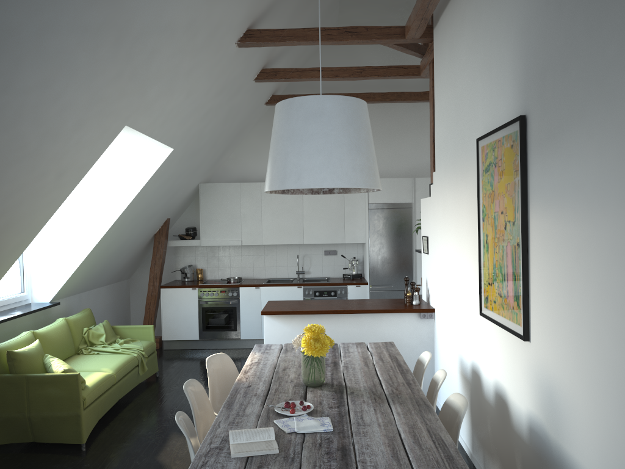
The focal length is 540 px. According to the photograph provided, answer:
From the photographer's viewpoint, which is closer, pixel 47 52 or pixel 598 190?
pixel 598 190

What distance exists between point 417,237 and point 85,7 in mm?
5475

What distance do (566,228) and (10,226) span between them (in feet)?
12.0

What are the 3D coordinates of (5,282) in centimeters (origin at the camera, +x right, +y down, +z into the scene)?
(-1353, 211, 2383)

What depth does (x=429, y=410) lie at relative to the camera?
9.21 feet

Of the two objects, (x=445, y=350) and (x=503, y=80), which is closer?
(x=503, y=80)

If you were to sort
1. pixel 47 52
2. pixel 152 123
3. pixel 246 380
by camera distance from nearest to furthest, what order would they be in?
pixel 47 52 → pixel 246 380 → pixel 152 123

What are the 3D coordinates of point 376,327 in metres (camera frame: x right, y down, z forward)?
(0.63, 0.90, 5.28)

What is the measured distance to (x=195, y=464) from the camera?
2.23 m

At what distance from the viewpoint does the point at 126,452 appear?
424cm

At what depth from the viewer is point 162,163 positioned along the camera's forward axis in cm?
584

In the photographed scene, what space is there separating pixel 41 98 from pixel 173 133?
233 cm

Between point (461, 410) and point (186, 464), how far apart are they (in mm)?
2201

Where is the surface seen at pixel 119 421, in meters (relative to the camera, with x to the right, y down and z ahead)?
(-1.75, 1.69, 4.90)

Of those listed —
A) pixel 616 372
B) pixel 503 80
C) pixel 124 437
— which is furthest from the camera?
pixel 124 437

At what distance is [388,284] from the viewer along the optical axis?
7.52 meters

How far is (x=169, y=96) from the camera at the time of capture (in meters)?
4.74

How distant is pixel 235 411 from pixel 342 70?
15.4 feet

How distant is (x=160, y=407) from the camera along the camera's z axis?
17.3 feet

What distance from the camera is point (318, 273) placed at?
8.31 meters

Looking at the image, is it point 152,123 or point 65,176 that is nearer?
point 65,176

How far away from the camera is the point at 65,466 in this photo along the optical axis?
4.01 metres

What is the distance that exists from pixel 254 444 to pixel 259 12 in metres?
4.11
